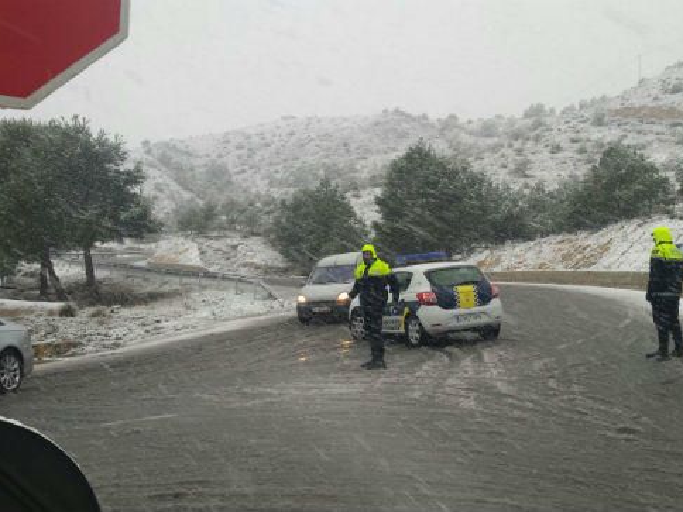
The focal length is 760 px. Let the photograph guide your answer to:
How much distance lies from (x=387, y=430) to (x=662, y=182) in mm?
41054

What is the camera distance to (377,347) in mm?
11660

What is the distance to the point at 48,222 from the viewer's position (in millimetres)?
38804

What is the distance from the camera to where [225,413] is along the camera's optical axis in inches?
324

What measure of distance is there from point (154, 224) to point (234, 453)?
3909cm

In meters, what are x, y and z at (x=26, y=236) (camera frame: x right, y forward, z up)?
(-15.54, 37.86, 0.97)

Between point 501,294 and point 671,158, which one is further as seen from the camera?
point 671,158

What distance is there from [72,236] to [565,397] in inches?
1388

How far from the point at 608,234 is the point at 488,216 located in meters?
11.4

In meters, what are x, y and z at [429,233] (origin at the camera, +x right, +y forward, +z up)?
(5.94, 50.81, 1.52)

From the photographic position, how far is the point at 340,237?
5787cm

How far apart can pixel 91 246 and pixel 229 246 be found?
2989 centimetres

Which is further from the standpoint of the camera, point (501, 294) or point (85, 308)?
point (85, 308)

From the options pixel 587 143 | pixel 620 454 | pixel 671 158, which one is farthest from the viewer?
pixel 587 143

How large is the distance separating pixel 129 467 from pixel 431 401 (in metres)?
3.67

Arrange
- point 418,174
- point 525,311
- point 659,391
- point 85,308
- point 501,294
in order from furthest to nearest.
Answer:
point 418,174 > point 85,308 > point 501,294 > point 525,311 > point 659,391

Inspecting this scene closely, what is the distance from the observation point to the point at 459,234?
51159 millimetres

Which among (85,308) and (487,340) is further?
(85,308)

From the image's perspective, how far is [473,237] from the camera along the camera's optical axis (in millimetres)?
52156

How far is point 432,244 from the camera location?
50.8 meters

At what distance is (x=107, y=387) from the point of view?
1089 centimetres

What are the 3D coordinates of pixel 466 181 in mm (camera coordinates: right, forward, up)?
(8510, 51393, 5093)

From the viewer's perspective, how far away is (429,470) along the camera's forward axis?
5565 mm
